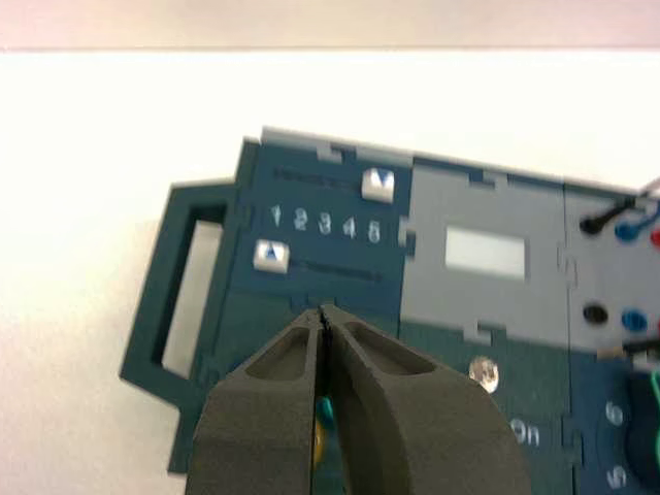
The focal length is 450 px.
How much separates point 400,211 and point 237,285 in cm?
11.1

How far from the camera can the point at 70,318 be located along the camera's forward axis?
0.322 meters

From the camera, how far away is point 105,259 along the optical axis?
1.116 feet

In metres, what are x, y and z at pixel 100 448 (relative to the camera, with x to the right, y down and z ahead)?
(-0.159, 0.140, 0.295)

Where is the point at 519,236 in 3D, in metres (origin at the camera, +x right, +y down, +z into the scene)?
(0.117, -0.007, 0.289)

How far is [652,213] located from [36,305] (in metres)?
0.431

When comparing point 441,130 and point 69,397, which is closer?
point 69,397

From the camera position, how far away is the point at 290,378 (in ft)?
0.287

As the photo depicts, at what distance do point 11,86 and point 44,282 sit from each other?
0.200 metres

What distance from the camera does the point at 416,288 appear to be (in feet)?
0.885

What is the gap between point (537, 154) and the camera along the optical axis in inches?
16.54

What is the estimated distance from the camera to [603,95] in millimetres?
454

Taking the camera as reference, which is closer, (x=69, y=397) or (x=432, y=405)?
(x=432, y=405)

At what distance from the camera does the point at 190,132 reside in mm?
390

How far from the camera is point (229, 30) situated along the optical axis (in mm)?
411

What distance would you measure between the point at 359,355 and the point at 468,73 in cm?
41.8

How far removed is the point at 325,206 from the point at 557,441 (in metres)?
0.183

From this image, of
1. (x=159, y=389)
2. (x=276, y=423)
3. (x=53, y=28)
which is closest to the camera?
(x=276, y=423)

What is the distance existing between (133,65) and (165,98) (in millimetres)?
51

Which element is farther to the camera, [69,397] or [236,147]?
[236,147]

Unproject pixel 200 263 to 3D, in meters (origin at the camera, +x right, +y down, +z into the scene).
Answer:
(-0.102, 0.013, 0.346)

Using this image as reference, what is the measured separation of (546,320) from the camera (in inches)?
10.73

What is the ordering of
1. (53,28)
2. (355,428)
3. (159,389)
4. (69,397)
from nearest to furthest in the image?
1. (355,428)
2. (159,389)
3. (69,397)
4. (53,28)
